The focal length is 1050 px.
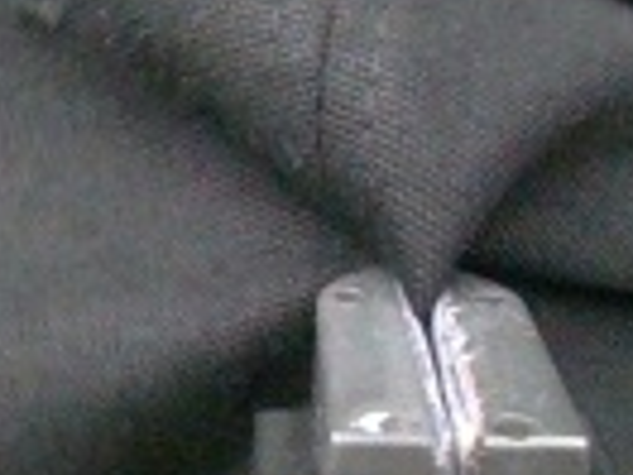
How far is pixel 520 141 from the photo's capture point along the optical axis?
110 millimetres

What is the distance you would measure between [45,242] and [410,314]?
0.047 m

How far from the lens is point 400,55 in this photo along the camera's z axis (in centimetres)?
10.6

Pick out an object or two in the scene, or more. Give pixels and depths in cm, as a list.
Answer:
- cap (251, 59): 10.5 cm

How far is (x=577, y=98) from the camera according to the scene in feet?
0.363

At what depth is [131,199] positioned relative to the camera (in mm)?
121

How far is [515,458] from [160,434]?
58 mm

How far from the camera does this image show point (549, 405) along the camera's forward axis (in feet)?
0.271

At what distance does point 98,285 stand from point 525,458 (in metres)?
0.061

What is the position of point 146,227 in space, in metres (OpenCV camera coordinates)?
(-0.020, -0.001, 0.121)

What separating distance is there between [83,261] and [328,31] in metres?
0.041

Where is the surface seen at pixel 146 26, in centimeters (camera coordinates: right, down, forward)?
(-1.8, -2.2, 10.9)

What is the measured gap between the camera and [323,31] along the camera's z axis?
10.4 centimetres

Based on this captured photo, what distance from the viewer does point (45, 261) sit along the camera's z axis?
0.406ft

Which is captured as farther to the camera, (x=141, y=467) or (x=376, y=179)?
(x=141, y=467)

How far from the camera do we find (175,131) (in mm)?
118
